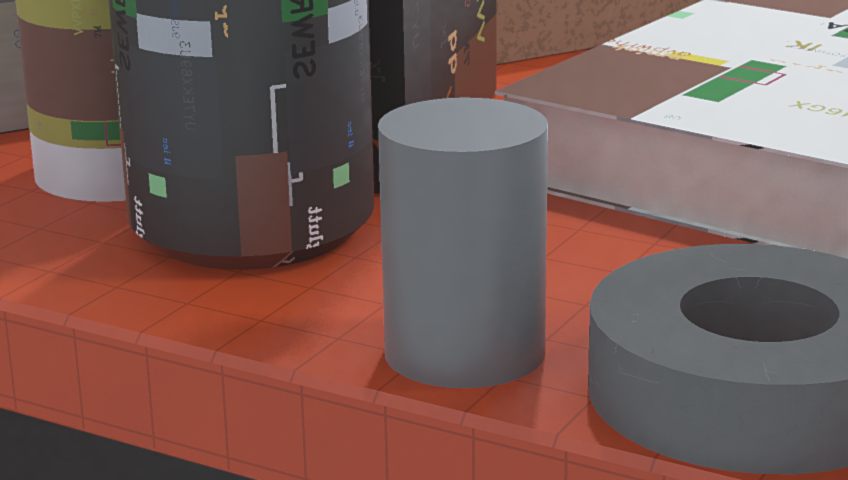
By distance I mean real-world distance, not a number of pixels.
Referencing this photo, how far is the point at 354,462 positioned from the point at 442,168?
6.9 cm

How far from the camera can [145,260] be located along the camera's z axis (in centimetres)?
43.9

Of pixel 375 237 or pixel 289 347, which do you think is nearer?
pixel 289 347

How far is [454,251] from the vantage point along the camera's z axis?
0.361 metres

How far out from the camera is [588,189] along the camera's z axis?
0.471 metres

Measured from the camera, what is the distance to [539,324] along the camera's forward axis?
0.377m

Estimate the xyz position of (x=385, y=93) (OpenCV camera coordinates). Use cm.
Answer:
(-1.0, -3.9, 46.7)

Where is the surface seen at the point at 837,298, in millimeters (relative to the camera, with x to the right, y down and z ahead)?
(85, 12, 365)

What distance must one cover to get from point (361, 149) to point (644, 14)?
0.203m

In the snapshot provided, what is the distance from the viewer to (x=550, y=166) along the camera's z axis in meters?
0.476

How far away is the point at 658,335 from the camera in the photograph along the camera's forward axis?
1.149 feet

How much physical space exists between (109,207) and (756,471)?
207 millimetres

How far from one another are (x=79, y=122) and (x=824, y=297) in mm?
206

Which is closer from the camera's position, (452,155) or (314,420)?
(452,155)

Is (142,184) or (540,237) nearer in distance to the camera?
(540,237)

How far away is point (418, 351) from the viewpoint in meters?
0.372

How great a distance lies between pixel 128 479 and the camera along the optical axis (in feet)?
4.215
